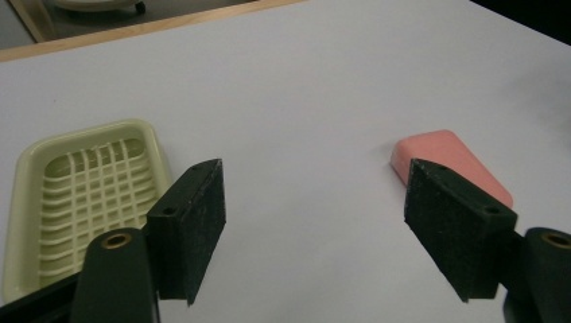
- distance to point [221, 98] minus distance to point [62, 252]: 11.9 cm
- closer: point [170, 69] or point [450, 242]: Point [450, 242]
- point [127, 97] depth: 27.9 cm
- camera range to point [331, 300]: 17.5 cm
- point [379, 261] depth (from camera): 19.2 cm
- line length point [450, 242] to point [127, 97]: 29.3 cm
